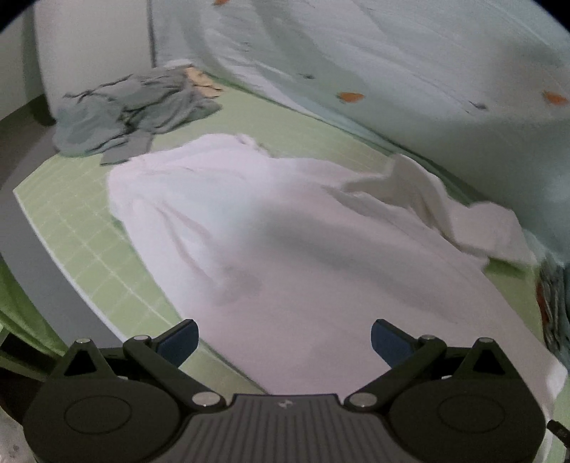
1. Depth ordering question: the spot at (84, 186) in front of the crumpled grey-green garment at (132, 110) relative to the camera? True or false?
True
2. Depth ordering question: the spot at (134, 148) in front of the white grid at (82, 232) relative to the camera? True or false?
False
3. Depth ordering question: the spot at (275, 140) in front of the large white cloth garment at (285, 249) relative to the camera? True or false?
False
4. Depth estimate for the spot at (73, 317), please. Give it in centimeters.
24.2
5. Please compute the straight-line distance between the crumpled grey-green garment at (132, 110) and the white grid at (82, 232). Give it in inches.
11.5
